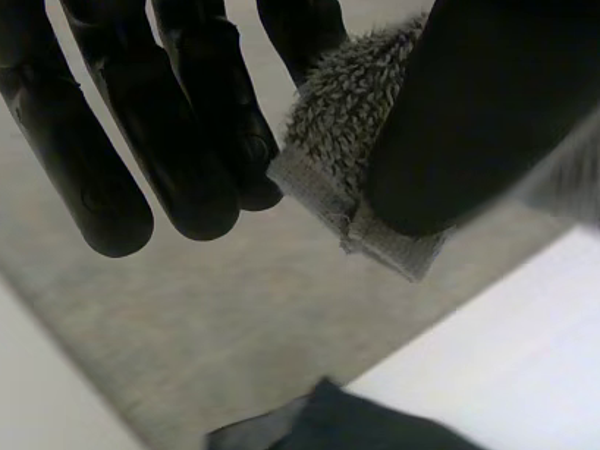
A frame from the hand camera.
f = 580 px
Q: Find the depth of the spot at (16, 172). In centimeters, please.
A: 63.9
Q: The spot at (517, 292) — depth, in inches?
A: 25.7
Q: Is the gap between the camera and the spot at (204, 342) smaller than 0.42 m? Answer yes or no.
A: no
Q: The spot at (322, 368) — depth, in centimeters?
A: 70.3
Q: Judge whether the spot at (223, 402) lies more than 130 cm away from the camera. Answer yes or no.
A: no
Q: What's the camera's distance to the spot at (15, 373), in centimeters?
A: 57.5
